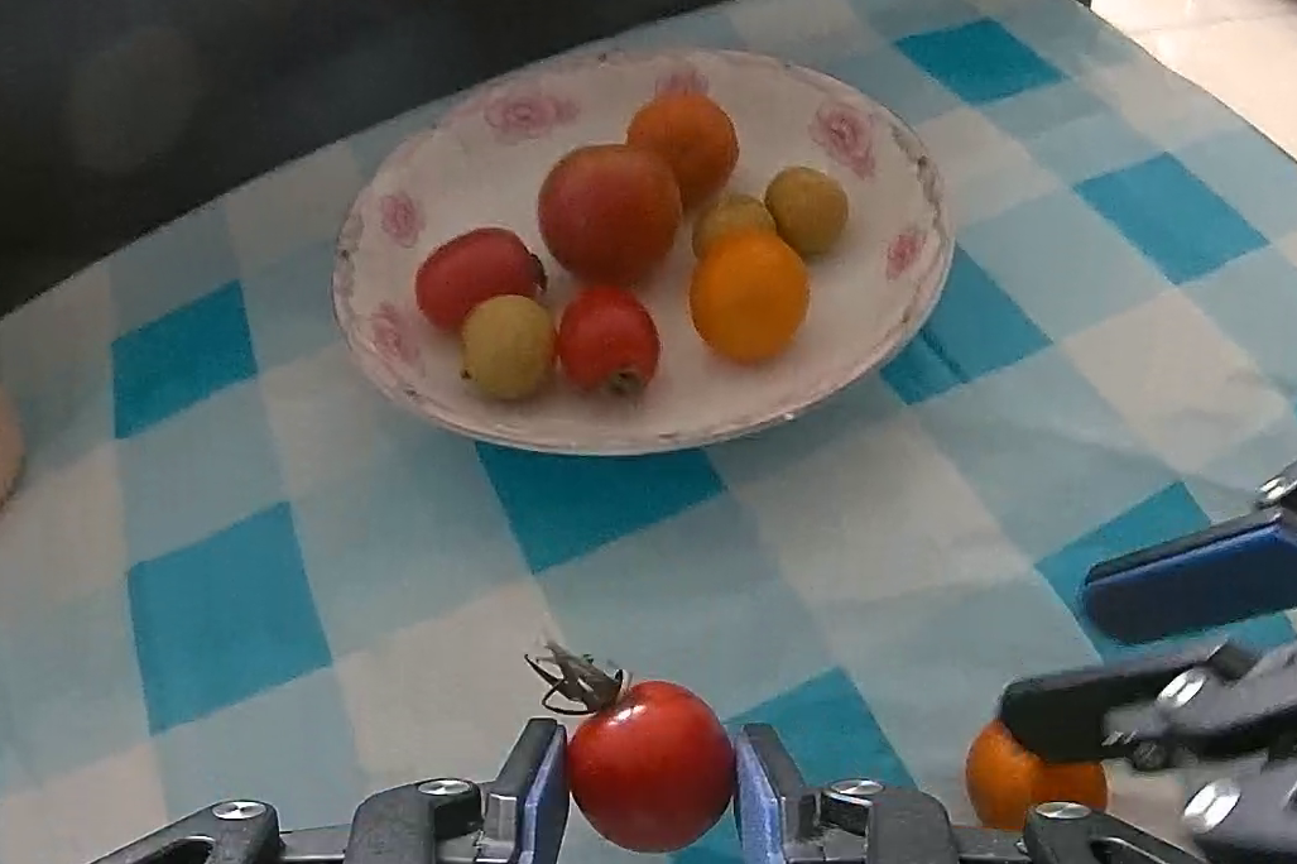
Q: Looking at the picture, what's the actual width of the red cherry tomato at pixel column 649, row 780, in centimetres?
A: 2.6 cm
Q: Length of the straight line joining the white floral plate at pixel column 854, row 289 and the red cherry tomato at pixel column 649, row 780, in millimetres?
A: 170 mm
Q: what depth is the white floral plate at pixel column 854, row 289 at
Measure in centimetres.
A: 25.9 cm
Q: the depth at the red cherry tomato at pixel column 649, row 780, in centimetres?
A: 13.7 cm
